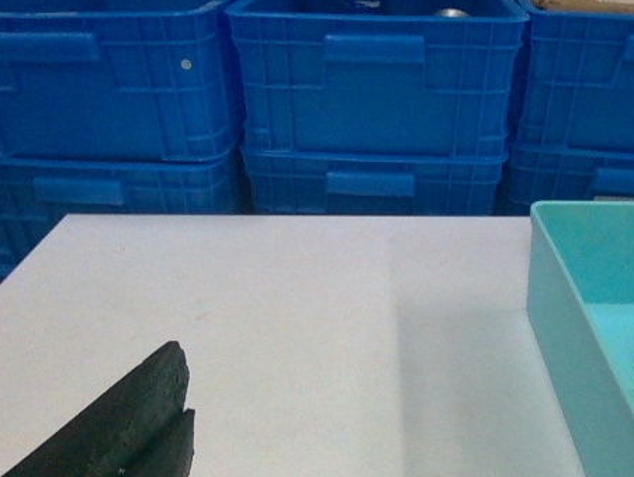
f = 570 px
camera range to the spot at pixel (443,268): 54 centimeters
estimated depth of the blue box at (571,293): 34 centimeters
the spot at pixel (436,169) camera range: 65 centimeters
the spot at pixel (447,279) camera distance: 53 centimeters
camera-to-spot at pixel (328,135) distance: 65 centimeters
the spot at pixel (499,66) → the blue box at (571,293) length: 32 centimeters
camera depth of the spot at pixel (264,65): 61 centimeters
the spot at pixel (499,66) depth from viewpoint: 58 centimeters
